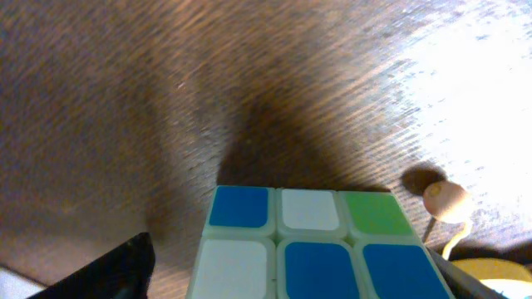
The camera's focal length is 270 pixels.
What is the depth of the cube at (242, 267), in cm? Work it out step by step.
Physical size ≈ 1.8 cm
Edges: (194, 267), (274, 267)
Size in the image = 274 - 194 = 80 px
Depth = focal length × physical size / size in the image = 270 × 1.8 / 80 = 6.1 cm
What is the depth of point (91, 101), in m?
0.07
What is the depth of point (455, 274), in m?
0.07
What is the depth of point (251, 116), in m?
0.07
